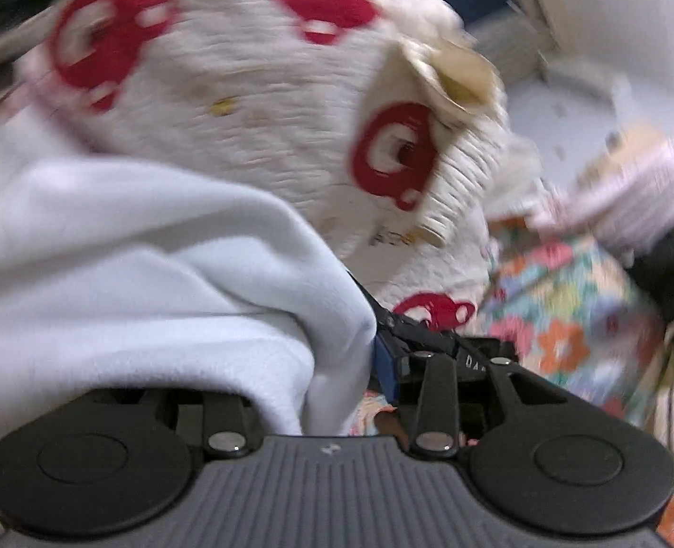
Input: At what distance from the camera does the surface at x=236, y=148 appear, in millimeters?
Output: ~560 millimetres.
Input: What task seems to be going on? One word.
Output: Folding
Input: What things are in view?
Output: white cloth, patterned fabrics, black gripper
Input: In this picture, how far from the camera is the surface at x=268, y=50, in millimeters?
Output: ~472 millimetres.
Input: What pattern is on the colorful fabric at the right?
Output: It has a multicolored flower pattern.
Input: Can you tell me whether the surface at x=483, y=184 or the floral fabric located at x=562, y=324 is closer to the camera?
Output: The surface at x=483, y=184.
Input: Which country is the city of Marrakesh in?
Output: Morocco
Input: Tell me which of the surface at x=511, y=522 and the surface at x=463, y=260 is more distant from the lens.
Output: The surface at x=463, y=260.
